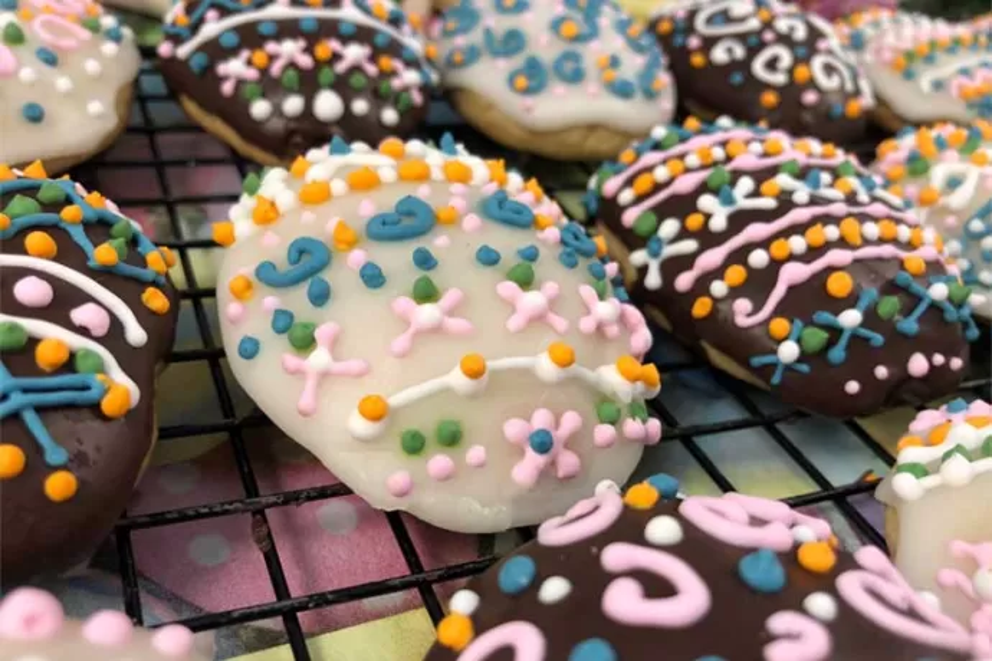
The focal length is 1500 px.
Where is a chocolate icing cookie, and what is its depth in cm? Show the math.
Pixel: (788, 266)
Opposite edges: (610, 163), (963, 367)
Span in the image = sqrt((963 - 610)^2 + (367 - 163)^2) = 408 px
Real span ≈ 7.2 cm
Depth = focal length * real span / span in the image = 1500 * 7.2 / 408 = 26.5 cm
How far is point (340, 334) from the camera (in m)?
0.230
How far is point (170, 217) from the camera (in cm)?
28.2
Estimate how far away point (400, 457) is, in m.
0.224
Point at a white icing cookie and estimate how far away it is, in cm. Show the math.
Pixel: (434, 335)
Opposite edges: (236, 206), (633, 460)
Span in the image = sqrt((633 - 236)^2 + (460 - 206)^2) = 471 px
Real span ≈ 7.3 cm
Depth = focal length * real span / span in the image = 1500 * 7.3 / 471 = 23.2 cm
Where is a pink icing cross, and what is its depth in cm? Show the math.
Pixel: (321, 367)
Opposite edges: (296, 408), (340, 326)
Span in the image = sqrt((340 - 296)^2 + (408 - 326)^2) = 93 px
Real span ≈ 1.4 cm
Depth = focal length * real span / span in the image = 1500 * 1.4 / 93 = 22.6 cm
